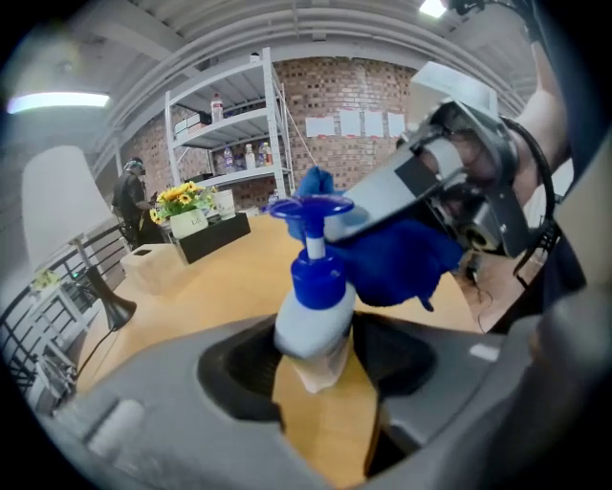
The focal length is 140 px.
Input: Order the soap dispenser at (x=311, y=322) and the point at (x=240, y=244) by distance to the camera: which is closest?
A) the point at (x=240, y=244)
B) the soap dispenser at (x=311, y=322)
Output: B)
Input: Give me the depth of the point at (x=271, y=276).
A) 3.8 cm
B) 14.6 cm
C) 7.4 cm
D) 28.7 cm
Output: D)
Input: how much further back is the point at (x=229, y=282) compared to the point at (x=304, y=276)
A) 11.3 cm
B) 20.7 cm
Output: B)
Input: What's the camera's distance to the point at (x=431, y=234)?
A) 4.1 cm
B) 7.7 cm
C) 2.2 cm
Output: B)
